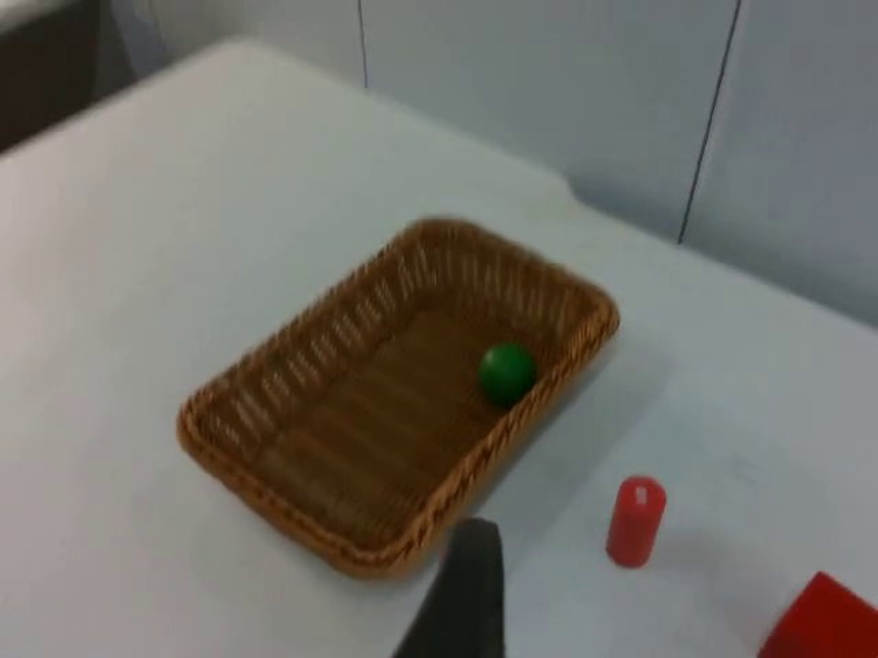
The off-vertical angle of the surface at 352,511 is 90°.
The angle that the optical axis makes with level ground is 44°.
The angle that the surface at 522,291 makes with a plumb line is 15°.
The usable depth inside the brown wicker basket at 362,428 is 2.2 inches.
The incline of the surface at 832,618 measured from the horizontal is 1°.
